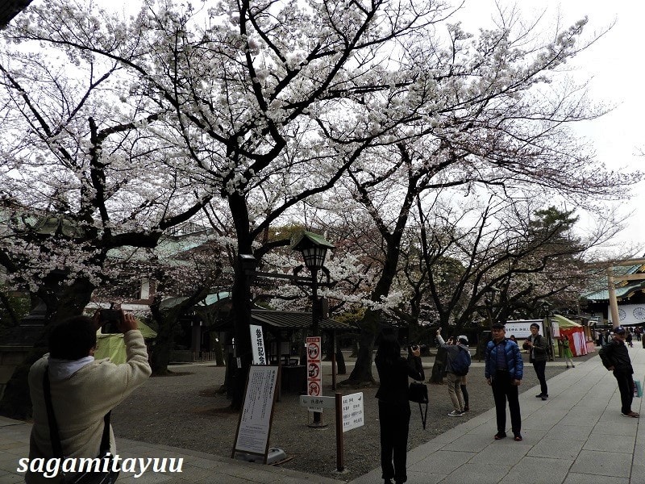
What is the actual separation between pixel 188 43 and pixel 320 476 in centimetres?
707

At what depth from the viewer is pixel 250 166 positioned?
365 inches

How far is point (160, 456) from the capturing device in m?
6.34

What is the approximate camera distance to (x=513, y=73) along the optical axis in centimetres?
762

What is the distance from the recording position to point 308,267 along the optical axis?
877 cm

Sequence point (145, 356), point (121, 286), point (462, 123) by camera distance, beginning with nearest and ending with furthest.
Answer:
point (145, 356), point (462, 123), point (121, 286)

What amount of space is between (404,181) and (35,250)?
11.1m

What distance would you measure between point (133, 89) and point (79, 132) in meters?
2.86

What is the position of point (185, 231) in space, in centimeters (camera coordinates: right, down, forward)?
(-670, -53, 2069)

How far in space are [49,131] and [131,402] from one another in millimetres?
7892

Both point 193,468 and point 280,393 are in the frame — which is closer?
point 193,468

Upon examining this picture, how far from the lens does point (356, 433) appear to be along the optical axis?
7.61 m

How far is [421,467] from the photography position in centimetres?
554

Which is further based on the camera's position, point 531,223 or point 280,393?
point 531,223

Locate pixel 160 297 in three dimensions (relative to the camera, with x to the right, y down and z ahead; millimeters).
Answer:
(-8594, 2922, 22328)

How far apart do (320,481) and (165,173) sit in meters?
8.63

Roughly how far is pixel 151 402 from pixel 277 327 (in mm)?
4240

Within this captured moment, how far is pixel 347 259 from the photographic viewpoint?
16.6 meters

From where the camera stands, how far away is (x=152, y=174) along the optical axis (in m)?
11.5

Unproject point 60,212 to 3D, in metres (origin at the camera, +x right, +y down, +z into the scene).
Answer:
(-6.89, -0.77, 11.09)

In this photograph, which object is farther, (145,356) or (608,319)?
(608,319)

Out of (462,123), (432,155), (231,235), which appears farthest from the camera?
(231,235)

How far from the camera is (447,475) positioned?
5145 mm
